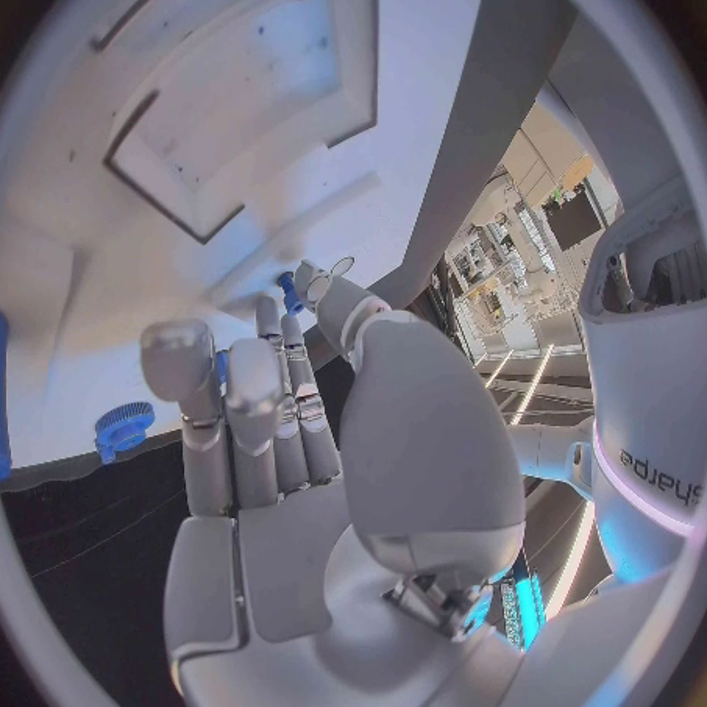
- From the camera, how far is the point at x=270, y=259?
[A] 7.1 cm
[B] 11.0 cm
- [B] 11.0 cm
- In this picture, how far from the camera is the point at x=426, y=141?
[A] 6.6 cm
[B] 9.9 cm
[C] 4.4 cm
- [B] 9.9 cm
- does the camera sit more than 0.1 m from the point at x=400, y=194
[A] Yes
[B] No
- [A] Yes
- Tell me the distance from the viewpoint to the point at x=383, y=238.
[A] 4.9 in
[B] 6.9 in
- [B] 6.9 in
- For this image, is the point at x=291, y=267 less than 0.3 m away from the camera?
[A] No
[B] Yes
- [B] Yes
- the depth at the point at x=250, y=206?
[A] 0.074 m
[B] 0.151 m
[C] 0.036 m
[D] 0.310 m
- [A] 0.074 m
